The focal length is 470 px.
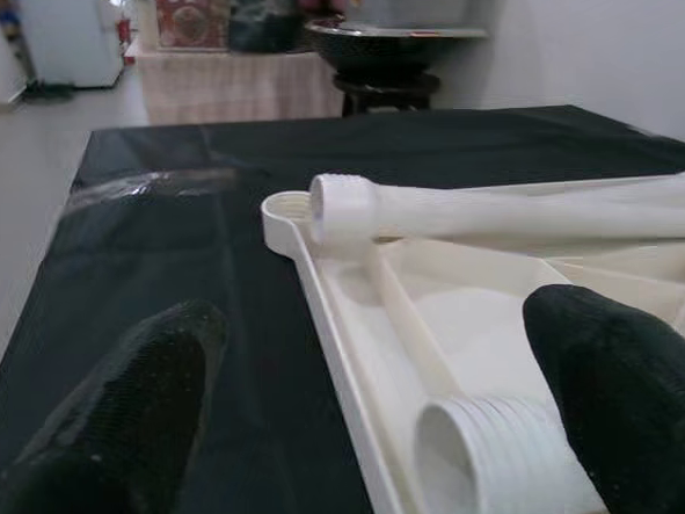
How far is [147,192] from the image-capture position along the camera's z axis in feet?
1.649

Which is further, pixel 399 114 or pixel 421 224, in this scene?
pixel 399 114

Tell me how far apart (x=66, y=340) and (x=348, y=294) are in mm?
190

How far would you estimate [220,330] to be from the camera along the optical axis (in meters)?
0.100

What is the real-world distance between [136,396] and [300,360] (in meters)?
0.233

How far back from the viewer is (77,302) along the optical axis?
1.138 ft

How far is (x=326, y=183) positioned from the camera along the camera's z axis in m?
0.332

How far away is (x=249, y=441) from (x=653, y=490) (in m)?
0.214

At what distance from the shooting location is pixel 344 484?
0.226 metres

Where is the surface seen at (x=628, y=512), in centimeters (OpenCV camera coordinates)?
(4.2, 3.7, 6.8)

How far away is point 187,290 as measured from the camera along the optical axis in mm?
362

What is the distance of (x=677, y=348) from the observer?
6.8 cm

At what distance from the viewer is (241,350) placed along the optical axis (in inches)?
11.97

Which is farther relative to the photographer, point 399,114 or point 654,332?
point 399,114

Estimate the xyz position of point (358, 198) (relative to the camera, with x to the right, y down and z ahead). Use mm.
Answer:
(11, -40, 326)

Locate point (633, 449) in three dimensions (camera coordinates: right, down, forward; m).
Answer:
(0.043, 0.028, 0.068)

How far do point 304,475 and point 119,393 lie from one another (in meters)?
0.188

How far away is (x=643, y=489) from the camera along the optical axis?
0.218 feet

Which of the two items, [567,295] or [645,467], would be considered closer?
[645,467]

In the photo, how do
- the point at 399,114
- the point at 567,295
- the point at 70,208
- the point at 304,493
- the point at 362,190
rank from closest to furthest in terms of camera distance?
the point at 567,295
the point at 304,493
the point at 362,190
the point at 70,208
the point at 399,114

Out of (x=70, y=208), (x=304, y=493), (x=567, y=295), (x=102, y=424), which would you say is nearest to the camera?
(x=102, y=424)

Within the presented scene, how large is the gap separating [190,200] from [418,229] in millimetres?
266
